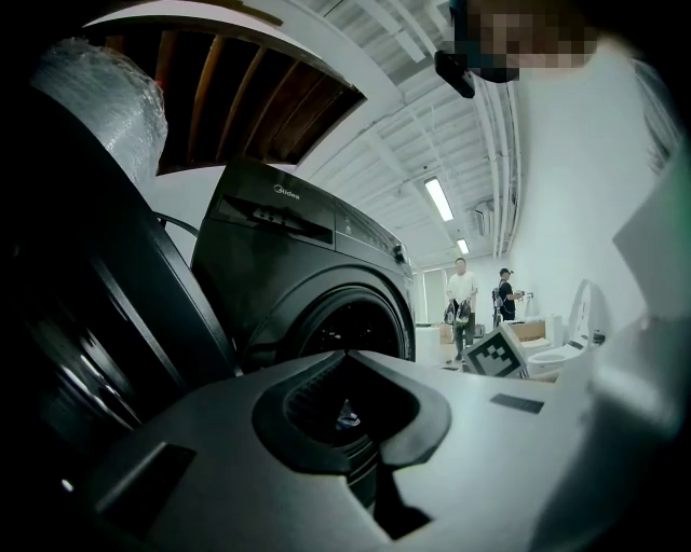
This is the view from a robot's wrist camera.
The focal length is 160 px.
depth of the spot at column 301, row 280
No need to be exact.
0.24 meters

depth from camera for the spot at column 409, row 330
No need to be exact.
0.47 meters

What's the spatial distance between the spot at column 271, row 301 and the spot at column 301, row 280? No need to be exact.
0.05 meters

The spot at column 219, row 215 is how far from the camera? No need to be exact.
0.18 meters

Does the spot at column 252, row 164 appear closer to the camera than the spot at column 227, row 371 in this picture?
nope

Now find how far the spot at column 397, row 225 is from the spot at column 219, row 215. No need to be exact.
3.92 meters

